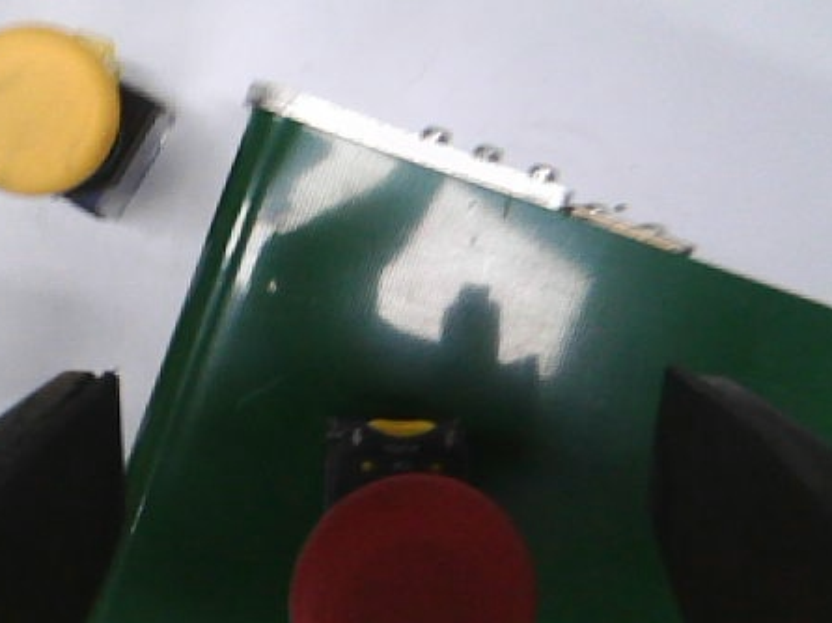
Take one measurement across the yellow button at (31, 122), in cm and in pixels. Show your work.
True size ≈ 3.8 cm
Opposite edges: (31, 27), (31, 193)
Size in the image = 193 - 27 = 166 px
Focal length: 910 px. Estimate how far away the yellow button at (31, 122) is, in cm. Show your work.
Distance from the camera = focal length * true size / size in the image = 910 * 3.8 / 166 = 20.8 cm
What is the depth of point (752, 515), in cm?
9.2
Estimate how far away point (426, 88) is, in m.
0.29
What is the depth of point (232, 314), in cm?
21.2
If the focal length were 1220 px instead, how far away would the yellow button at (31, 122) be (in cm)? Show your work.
Distance from the camera = focal length * true size / size in the image = 1220 * 3.8 / 166 = 27.9 cm
